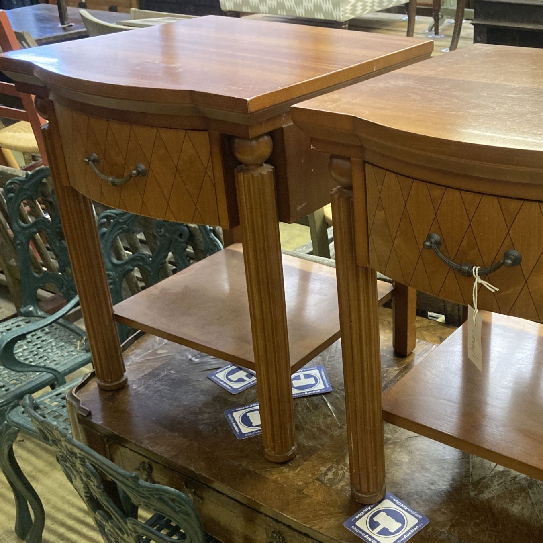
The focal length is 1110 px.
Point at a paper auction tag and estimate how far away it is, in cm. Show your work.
Position in the image: (386, 523)
Endpoints: (343, 526), (429, 519)
Size in pixels = sqrt((429 - 343)**2 + (526 - 519)**2) = 86 px
Real size ~ 11.8 cm
Depth = focal length * real size / size in pixels = 1110 * 11.8 / 86 = 152.3 cm
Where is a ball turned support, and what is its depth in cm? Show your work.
Position in the image: (358, 342)
Endpoints: (341, 156), (370, 501)
Size in pixels = sqrt((370 - 341)**2 + (501 - 156)**2) = 346 px
Real size ~ 44.8 cm
Depth = focal length * real size / size in pixels = 1110 * 44.8 / 346 = 143.7 cm
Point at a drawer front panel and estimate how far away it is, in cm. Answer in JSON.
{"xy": [483, 239], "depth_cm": 123.7}
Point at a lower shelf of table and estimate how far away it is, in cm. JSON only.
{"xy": [531, 401], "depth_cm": 155.0}
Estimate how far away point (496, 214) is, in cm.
121.9
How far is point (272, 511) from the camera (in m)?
1.572
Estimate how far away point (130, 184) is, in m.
1.488
